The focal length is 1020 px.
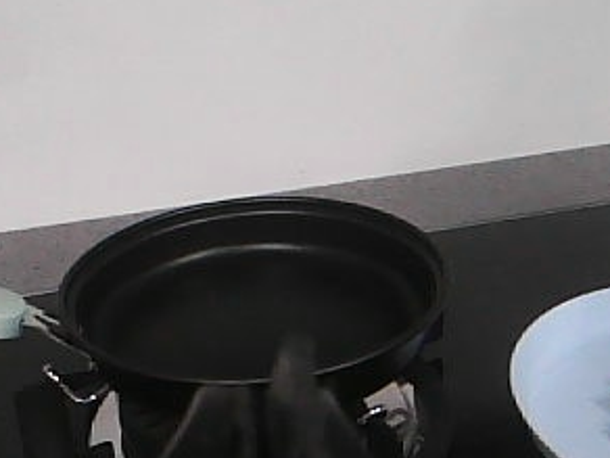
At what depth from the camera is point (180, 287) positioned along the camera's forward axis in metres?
0.484

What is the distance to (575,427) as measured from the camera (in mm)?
466

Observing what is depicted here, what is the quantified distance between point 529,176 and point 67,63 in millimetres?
331

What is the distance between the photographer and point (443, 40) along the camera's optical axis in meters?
0.715

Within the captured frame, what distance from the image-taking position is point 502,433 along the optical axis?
0.474 metres

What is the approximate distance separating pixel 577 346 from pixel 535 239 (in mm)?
139

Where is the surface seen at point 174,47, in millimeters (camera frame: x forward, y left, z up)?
(667, 85, 119)

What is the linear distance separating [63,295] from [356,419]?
5.20 inches

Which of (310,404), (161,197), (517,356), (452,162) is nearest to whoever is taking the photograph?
(310,404)

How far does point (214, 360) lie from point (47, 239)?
285 millimetres

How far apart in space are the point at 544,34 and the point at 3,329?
0.482 metres

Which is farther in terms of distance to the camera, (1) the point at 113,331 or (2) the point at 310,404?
(1) the point at 113,331

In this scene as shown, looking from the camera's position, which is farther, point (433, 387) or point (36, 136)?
point (36, 136)

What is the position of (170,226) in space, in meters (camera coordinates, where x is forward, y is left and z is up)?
(0.493, 0.065, 0.001)

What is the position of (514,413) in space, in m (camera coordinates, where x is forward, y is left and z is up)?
(0.488, -0.099, -0.087)

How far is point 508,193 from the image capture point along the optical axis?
2.342ft

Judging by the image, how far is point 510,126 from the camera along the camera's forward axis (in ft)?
2.496

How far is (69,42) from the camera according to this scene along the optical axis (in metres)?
0.649

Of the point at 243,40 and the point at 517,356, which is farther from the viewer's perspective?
the point at 243,40

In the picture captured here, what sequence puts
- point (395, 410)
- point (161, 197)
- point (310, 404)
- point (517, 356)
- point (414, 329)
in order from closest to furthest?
1. point (310, 404)
2. point (414, 329)
3. point (395, 410)
4. point (517, 356)
5. point (161, 197)

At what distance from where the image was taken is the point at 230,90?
2.267ft

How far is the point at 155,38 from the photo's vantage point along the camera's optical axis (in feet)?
2.171
